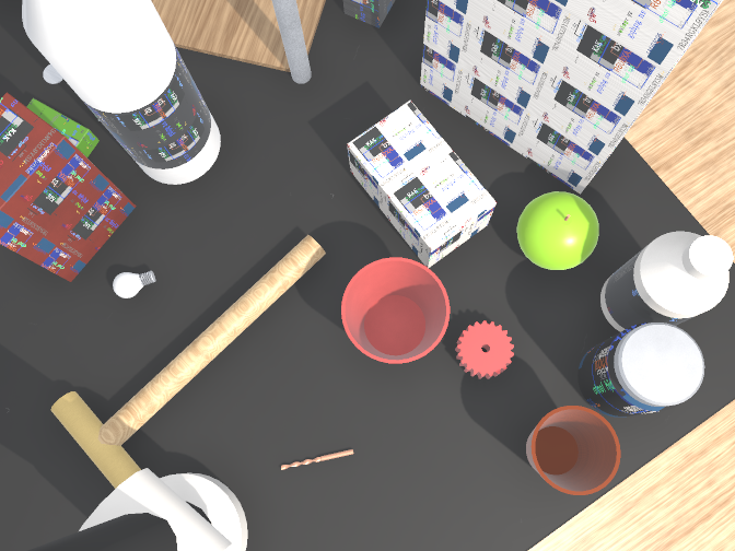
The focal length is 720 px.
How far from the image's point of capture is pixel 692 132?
155.8 centimetres

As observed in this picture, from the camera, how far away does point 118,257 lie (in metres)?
0.696

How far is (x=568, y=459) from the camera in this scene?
63.4 centimetres

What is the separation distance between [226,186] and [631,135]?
3.691 feet

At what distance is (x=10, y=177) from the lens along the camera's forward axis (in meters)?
0.544

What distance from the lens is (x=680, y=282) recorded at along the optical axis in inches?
21.22

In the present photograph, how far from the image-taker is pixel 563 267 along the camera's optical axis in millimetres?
641

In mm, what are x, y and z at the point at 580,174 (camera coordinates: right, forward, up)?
(194, 664, 92)

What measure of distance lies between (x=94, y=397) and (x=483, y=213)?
0.396 meters

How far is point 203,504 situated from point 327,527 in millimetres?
110

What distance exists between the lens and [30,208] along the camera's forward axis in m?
0.568

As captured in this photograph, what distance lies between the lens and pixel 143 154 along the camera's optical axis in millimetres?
643

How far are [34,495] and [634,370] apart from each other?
20.77 inches

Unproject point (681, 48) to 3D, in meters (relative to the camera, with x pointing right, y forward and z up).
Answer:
(0.194, 0.451, 0.140)

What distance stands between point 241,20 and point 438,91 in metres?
0.222

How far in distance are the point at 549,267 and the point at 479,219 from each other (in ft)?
0.249

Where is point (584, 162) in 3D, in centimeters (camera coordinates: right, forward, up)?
(19.1, 64.1, 10.0)

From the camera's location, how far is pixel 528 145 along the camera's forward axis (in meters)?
0.684
